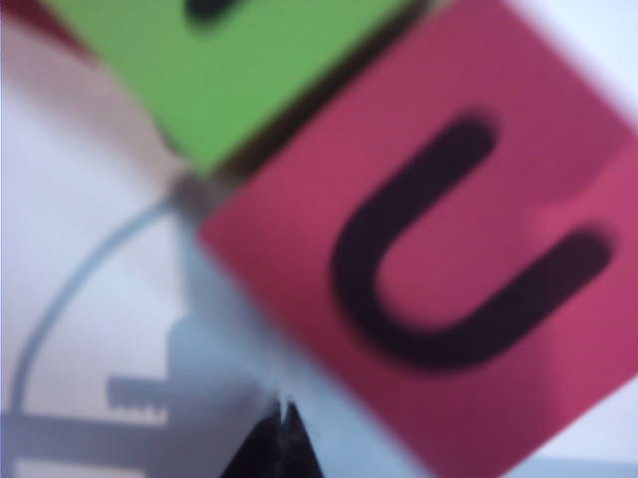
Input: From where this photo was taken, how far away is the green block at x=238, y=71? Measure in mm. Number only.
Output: 59
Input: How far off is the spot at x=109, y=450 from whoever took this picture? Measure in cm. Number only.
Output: 11.8
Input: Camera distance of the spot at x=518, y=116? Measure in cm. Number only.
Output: 5.5
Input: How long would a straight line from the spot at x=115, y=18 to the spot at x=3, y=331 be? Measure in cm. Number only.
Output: 9.9
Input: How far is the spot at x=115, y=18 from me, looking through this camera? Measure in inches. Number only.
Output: 2.4
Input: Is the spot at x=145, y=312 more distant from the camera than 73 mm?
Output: Yes
